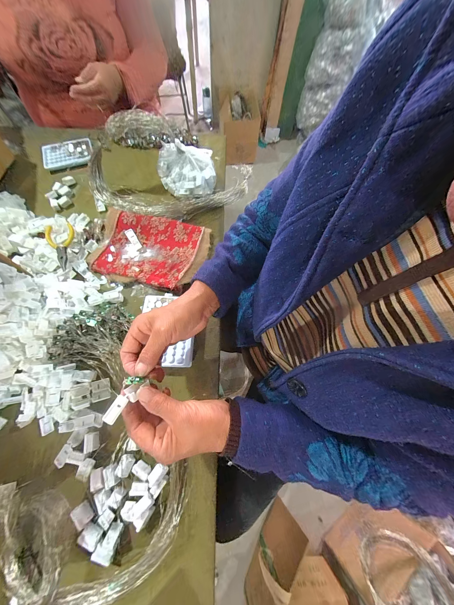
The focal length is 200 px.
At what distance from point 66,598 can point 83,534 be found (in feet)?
0.163

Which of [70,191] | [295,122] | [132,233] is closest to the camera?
[132,233]

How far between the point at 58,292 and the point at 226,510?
50.4cm

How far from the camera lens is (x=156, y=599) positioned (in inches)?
10.16

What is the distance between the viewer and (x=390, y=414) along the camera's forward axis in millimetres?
161

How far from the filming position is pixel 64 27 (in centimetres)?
50.4

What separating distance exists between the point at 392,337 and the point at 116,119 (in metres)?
0.641

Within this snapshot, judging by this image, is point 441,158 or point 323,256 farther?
point 323,256

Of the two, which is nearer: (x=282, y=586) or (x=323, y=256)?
(x=323, y=256)

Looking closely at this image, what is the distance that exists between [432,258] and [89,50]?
0.967 metres

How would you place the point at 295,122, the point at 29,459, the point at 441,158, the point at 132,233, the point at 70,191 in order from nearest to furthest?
the point at 441,158, the point at 29,459, the point at 132,233, the point at 70,191, the point at 295,122

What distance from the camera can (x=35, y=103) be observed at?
0.621m

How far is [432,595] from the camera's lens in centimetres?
53.6

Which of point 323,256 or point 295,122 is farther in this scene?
point 295,122

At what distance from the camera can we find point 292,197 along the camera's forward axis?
217mm

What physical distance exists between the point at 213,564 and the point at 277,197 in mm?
518

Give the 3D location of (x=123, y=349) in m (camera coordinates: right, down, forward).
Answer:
(-0.129, 0.059, 0.248)

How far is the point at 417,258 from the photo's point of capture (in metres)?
0.154

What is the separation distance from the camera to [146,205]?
473mm

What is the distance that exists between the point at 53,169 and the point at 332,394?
2.773 feet

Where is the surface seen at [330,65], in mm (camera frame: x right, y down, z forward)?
(635, -1454, 1211)

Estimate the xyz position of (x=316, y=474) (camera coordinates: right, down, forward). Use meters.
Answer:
(0.103, 0.197, 0.227)

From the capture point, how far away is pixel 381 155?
5.17 inches
